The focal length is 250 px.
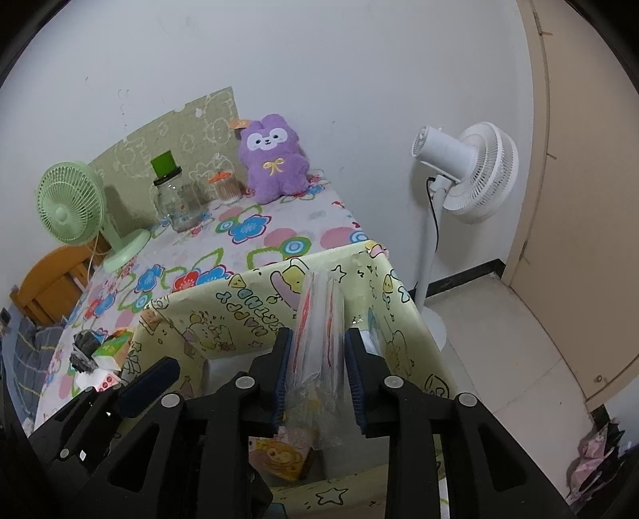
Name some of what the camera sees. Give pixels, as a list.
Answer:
- clear packet (320,319)

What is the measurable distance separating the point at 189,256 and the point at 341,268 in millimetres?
348

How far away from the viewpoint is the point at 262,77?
1.441 ft

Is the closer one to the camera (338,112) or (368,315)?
(368,315)

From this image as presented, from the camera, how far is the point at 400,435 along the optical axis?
0.055 m

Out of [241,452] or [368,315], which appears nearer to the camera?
[241,452]

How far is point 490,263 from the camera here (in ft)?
3.500

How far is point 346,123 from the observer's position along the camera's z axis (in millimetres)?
557

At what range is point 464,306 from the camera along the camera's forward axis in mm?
1038

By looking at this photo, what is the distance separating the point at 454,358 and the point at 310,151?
0.939 metres

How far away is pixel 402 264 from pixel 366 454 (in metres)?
0.858

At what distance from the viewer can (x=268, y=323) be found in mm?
198

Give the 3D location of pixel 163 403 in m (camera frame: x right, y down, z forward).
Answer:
(-0.051, 0.043, 0.062)

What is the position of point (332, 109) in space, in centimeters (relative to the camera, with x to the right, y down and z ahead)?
(3.9, -42.0, 52.6)

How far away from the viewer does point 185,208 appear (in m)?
0.475

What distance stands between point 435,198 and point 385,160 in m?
0.186

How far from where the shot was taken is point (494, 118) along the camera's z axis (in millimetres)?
560

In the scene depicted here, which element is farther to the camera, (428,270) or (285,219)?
(428,270)
